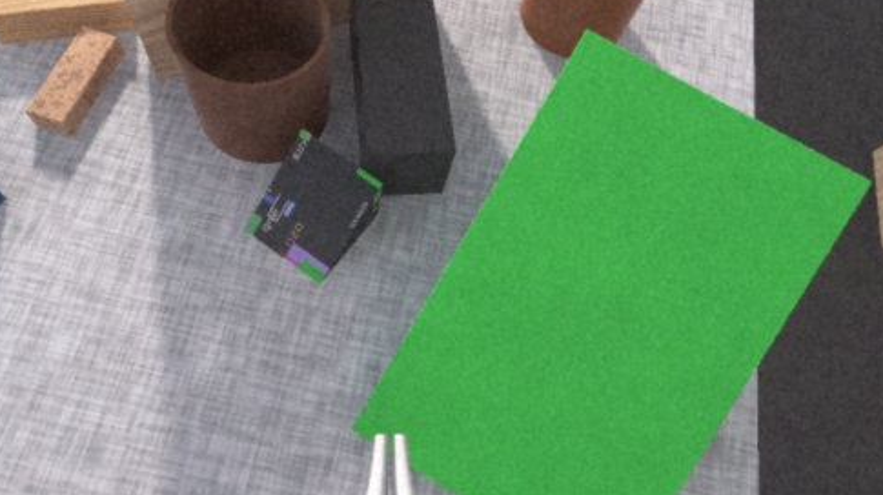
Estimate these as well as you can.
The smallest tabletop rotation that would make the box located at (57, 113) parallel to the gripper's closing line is 72°.
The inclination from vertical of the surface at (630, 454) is 66°.
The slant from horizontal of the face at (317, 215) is 35°.
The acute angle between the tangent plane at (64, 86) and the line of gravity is 90°.
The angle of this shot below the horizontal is 65°.
